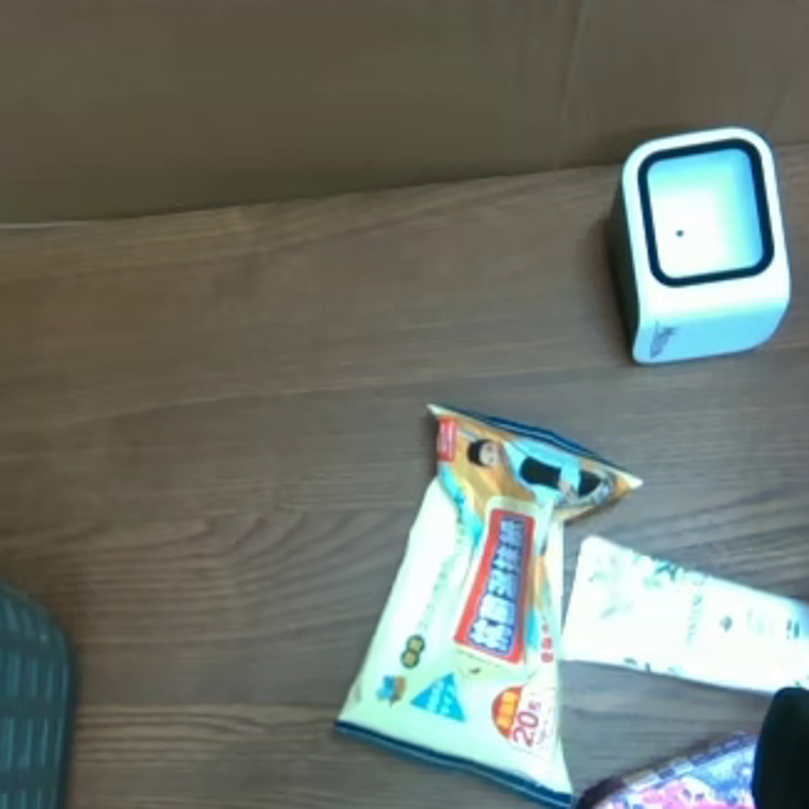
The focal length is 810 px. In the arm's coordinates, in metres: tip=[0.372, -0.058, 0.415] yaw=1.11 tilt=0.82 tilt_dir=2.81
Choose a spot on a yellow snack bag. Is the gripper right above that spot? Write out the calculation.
Yellow snack bag: at (455, 686)
Where the gripper would land: (405, 743)
Offset right in the picture ≈ 0.030 m
Offset up in the picture ≈ 0.031 m
Picture right, in the arm's axes = (cos(yaw), sin(yaw)) = (cos(1.11), sin(1.11)) = (0.445, 0.896)
Picture up, in the arm's axes = (-sin(yaw), cos(yaw)) = (-0.896, 0.445)
Move = offset right × picture right + offset up × picture up = 0.030 × (0.445, 0.896) + 0.031 × (-0.896, 0.445) = (-0.014, 0.041) m
New position = tip + move = (0.372, -0.058) + (-0.014, 0.041) = (0.358, -0.017) m
Length of the move = √((-0.014)² + 0.041²) = 0.043 m
Lined up (within 0.02 m)? 0.043 ≥ 0.02, so no
